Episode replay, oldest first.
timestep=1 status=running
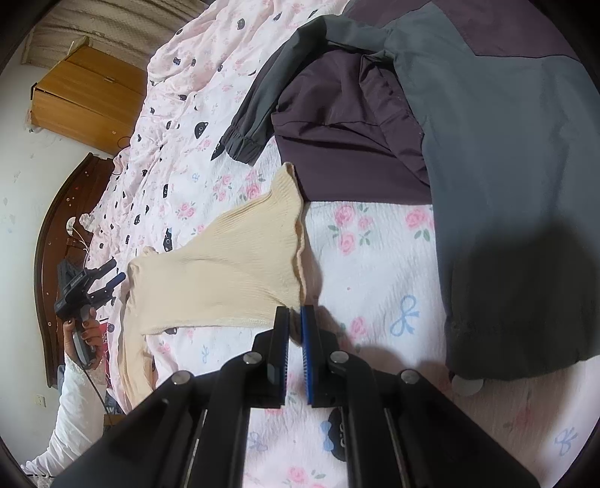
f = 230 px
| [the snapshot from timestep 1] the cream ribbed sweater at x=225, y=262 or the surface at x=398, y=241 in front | The surface at x=398, y=241 |
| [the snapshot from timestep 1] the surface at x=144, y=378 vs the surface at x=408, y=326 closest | The surface at x=408, y=326 |
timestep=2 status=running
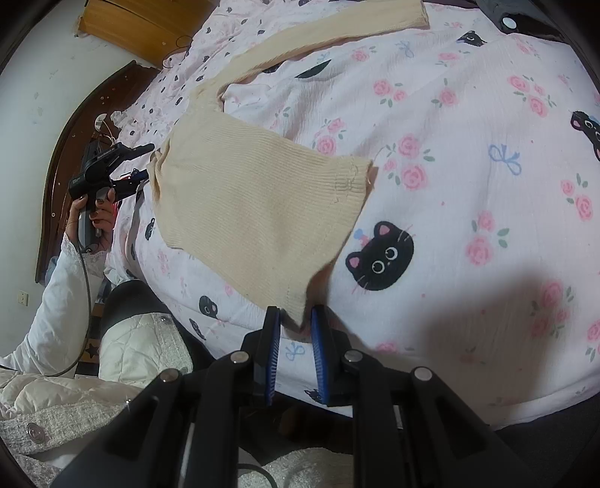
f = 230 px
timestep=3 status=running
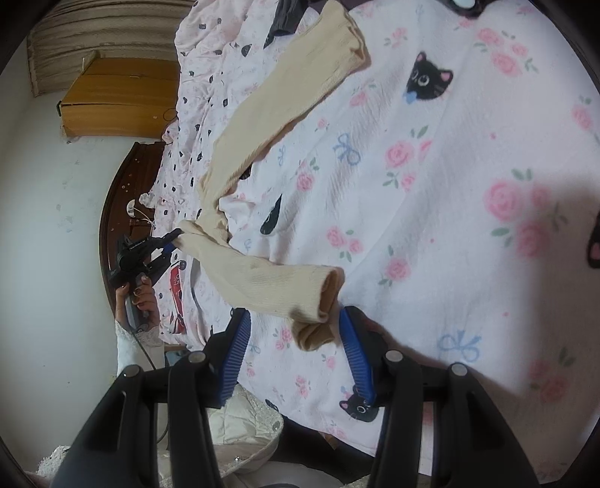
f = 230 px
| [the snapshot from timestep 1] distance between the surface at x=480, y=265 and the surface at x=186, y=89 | 72.2 cm |
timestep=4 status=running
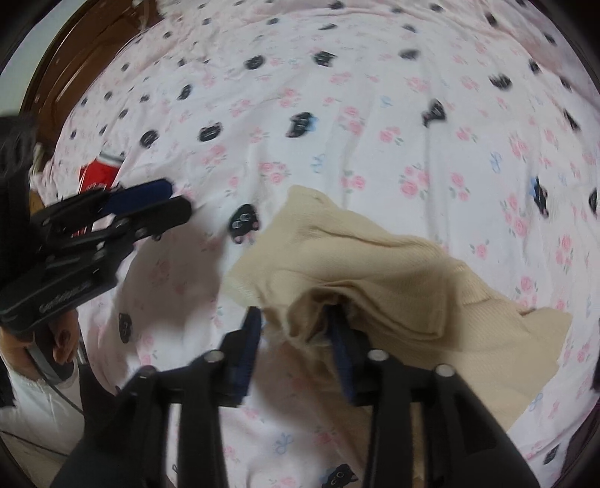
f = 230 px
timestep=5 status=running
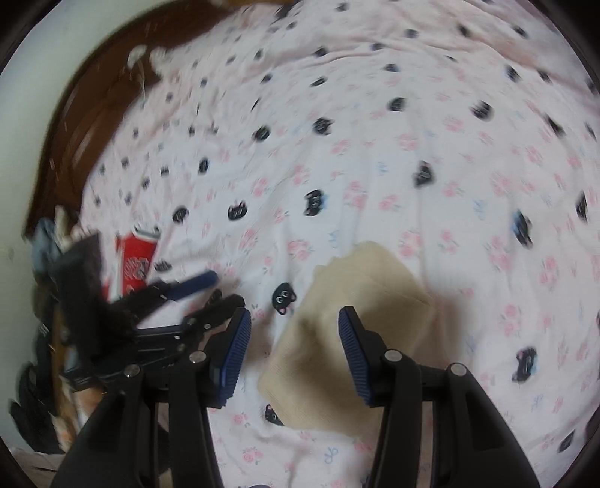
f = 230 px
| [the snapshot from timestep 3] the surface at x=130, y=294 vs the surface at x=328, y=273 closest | The surface at x=328, y=273 |
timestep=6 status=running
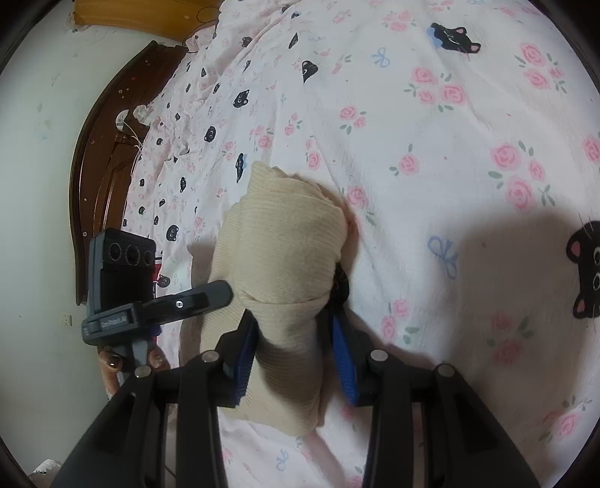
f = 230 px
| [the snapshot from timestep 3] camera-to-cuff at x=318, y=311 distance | 13.2 cm |
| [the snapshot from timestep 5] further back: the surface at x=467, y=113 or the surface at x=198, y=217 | The surface at x=198, y=217 |
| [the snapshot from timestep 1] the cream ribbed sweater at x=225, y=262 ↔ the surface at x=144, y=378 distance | 22.0 cm |
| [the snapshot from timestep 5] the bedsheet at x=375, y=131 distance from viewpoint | 25.1 cm |
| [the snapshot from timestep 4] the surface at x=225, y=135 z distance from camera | 22.1 cm |
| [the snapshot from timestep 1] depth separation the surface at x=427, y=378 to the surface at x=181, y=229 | 17.9 cm |
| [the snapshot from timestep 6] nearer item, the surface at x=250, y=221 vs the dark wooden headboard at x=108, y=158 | The surface at x=250, y=221 |
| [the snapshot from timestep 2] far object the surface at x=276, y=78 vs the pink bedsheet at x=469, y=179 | The surface at x=276, y=78 |
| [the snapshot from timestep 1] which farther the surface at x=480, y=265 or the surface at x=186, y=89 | The surface at x=186, y=89 |
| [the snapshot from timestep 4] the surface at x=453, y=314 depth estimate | 9.8 cm |
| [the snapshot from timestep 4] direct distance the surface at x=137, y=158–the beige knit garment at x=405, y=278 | 38.3 cm |
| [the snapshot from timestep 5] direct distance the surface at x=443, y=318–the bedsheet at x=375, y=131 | 22.8 cm |
